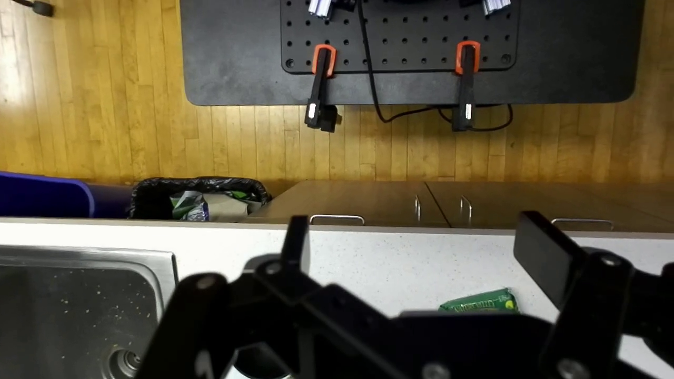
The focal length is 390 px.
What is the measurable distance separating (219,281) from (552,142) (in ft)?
5.053

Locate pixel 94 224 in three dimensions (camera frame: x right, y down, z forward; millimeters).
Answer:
(-419, 59, 660)

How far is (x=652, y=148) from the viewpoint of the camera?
1.368 m

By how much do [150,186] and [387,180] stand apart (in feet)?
2.719

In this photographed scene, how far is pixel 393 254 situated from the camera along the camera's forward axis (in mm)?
605

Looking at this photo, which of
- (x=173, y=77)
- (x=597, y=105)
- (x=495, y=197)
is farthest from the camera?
(x=173, y=77)

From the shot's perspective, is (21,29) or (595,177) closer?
(595,177)

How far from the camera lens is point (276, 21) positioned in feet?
1.803

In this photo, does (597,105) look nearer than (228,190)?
No

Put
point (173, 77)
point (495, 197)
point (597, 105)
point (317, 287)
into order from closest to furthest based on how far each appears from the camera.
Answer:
point (317, 287) → point (495, 197) → point (597, 105) → point (173, 77)

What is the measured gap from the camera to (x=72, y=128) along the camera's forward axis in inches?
63.58

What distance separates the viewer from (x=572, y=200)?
1.031m

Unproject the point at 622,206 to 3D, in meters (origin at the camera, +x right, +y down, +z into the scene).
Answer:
(0.678, 0.039, 0.926)

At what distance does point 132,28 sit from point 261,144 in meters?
0.679

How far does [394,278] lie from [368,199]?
18.48 inches

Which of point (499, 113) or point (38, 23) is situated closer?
point (499, 113)

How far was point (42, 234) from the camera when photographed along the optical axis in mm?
671

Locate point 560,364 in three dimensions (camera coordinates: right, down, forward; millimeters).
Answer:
(41, 33, 72)

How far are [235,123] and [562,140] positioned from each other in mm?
1232

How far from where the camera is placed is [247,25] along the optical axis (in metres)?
0.555

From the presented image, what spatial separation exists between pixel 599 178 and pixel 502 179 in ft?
1.107

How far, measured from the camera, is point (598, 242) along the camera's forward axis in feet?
1.904

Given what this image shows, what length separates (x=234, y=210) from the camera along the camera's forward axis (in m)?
1.070
